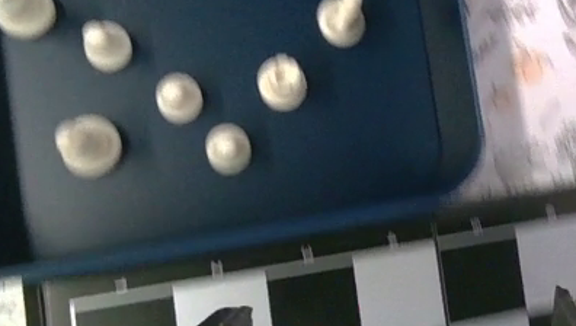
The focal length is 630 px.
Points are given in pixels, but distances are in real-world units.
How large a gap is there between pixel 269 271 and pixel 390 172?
6.0cm

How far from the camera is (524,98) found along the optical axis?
0.25 metres

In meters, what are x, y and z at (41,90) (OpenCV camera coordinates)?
(-0.086, -0.026, 0.242)

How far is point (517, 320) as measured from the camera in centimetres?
23.4

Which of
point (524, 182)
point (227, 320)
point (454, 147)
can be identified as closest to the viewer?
point (227, 320)

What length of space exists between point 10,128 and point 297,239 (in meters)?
0.11

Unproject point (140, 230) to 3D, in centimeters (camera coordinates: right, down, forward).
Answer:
(-5.1, 2.4, 24.2)

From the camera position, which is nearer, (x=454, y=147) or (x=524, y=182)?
(x=454, y=147)

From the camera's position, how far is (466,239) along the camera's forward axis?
0.23 metres

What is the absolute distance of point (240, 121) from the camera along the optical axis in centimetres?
24.4

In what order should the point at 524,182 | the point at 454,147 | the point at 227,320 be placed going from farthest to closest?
the point at 524,182, the point at 454,147, the point at 227,320

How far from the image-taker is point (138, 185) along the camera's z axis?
0.794 feet

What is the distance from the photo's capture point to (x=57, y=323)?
22.8cm

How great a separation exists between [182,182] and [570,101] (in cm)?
16.3

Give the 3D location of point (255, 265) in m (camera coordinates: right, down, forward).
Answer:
(-0.010, 0.036, 0.231)

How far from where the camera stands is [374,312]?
0.761ft

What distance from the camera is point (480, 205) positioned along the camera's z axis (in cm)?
23.5

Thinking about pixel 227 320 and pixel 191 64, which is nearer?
pixel 227 320

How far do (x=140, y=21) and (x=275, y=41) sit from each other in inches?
1.97

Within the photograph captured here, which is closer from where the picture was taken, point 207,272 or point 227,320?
point 227,320

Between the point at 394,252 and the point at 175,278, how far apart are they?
7.8 centimetres

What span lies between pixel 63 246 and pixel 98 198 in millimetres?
20

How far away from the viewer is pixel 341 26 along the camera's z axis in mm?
236
